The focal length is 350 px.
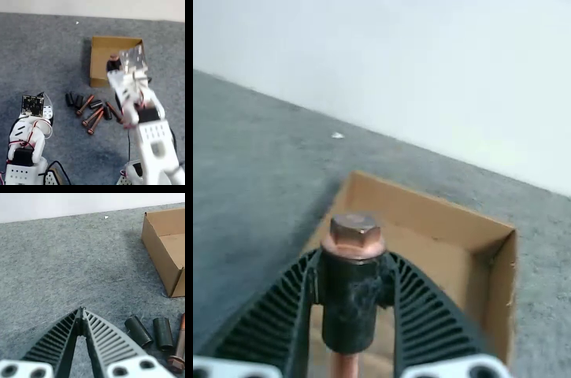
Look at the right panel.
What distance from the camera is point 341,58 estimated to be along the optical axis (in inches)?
16.31

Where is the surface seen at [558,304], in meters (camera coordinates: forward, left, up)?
(0.326, -0.160, -0.104)

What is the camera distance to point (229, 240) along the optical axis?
31.5cm

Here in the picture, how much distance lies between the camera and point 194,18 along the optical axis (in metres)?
0.442

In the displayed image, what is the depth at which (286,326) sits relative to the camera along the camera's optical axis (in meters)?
0.088

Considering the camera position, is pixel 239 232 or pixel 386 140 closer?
pixel 239 232

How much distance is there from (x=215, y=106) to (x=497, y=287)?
15.21 inches

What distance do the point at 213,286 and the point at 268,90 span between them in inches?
11.33

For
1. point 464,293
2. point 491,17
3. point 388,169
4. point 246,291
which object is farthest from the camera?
point 388,169

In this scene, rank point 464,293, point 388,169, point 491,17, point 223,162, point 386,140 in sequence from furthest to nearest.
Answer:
point 386,140, point 388,169, point 223,162, point 491,17, point 464,293

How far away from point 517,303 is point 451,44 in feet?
0.848

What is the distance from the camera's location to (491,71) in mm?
371

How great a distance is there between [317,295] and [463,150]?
36.4 cm

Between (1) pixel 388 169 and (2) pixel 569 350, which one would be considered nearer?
(2) pixel 569 350

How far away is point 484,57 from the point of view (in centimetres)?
36.4

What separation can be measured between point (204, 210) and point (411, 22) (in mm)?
276

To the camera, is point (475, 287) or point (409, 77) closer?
point (475, 287)

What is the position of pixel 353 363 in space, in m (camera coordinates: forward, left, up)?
(0.122, 0.010, -0.060)

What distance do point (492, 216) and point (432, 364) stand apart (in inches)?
13.04

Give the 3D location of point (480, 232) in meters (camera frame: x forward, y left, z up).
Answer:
(0.324, -0.090, -0.039)

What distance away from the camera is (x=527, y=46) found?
13.59 inches

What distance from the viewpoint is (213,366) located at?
0.227 ft

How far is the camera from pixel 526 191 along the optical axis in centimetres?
42.8
